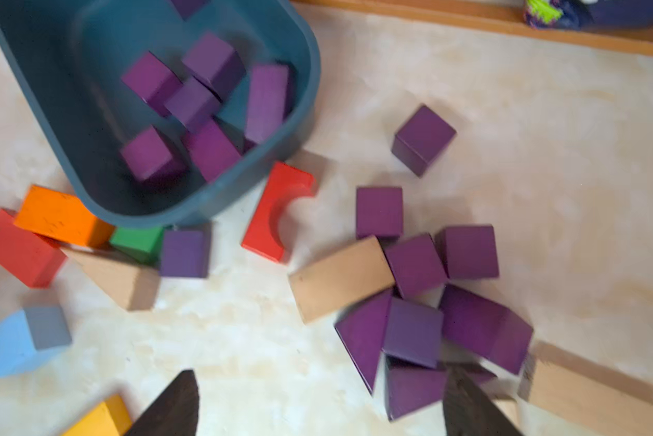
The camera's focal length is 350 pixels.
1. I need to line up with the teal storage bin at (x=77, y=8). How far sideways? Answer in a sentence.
Taken left-right from the claw, the teal storage bin at (x=77, y=8) is located 21.3 cm to the left.
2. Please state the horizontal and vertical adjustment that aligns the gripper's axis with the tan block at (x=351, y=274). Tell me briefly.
Go 2.0 cm to the right and 4.9 cm down.
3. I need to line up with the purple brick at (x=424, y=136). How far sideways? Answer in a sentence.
Taken left-right from the claw, the purple brick at (x=424, y=136) is located 6.9 cm to the right.
